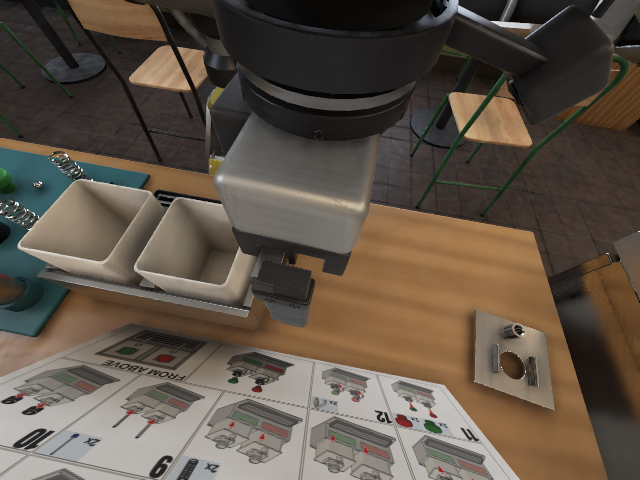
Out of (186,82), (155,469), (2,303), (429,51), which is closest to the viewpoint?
(429,51)

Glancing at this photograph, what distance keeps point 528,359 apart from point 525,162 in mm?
1223

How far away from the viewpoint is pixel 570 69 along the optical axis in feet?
0.261

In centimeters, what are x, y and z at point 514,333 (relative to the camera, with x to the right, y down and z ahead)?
(26.3, 12.6, 33.5)

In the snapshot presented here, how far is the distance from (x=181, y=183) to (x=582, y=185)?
2.377 m

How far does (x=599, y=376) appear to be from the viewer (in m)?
0.357

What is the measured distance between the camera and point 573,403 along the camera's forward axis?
32.2cm

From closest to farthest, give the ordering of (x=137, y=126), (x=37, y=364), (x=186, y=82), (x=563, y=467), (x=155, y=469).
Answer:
1. (x=155, y=469)
2. (x=37, y=364)
3. (x=563, y=467)
4. (x=186, y=82)
5. (x=137, y=126)

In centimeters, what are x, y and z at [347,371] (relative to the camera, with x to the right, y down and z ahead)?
(3.4, 16.4, 30.9)

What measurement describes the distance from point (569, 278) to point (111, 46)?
337.4cm

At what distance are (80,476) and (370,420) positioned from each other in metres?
0.205

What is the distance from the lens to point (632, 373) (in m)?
0.321

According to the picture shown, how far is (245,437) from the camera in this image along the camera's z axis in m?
0.186

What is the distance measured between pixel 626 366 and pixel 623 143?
269.4cm

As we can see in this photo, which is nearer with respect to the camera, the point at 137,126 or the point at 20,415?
the point at 20,415

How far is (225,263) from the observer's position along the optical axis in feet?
1.247

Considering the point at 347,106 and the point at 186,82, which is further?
the point at 186,82

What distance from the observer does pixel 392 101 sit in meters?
0.078

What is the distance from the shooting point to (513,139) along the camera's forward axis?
1.142m

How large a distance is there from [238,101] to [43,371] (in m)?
0.292

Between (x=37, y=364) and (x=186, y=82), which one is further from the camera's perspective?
(x=186, y=82)

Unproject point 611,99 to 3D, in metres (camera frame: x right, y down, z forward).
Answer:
(2.174, -1.048, 1.850)

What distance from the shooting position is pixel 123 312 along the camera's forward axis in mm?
344
